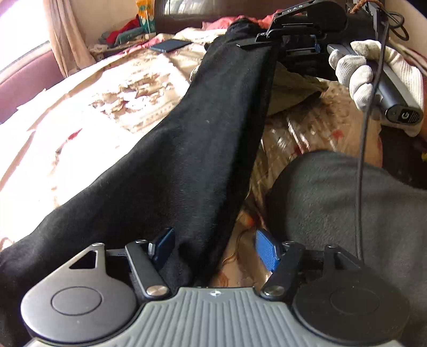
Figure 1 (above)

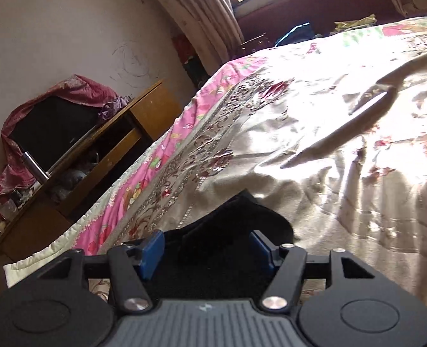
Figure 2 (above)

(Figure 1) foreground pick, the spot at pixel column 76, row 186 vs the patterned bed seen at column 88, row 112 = the spot at pixel column 76, row 186
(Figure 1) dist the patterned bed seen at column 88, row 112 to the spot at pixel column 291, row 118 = 436 mm
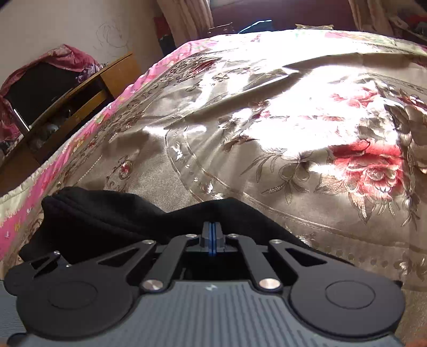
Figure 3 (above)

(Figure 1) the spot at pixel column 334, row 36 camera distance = 141 mm
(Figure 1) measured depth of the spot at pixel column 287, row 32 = 165 mm
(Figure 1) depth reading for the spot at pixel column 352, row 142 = 289 mm
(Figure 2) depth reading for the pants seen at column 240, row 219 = 164 mm
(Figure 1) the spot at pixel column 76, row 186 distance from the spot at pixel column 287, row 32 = 332 mm
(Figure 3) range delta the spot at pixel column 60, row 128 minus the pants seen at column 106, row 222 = 702 mm
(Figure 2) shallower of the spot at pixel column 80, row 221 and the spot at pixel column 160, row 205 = the spot at pixel column 160, row 205
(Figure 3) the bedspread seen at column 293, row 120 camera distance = 242 mm
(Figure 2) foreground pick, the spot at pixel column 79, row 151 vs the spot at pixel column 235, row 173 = the spot at pixel column 235, row 173
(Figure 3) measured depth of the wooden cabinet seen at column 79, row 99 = 1026 mm
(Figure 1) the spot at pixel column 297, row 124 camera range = 322 mm
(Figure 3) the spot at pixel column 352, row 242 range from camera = 118 mm
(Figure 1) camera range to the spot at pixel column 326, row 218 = 146 mm
